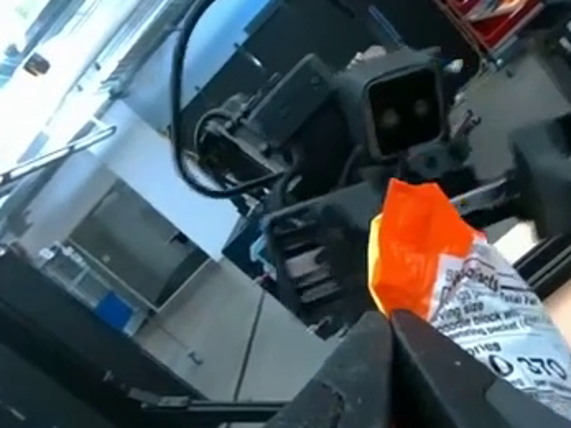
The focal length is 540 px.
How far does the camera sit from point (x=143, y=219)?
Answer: 5.26 meters
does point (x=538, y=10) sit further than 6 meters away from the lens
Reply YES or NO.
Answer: NO
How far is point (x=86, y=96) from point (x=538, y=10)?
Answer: 3.72 meters
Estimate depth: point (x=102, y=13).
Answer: 4.45 meters
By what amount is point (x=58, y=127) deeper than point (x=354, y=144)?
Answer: 4.60 meters
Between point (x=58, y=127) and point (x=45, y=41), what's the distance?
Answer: 0.81 meters
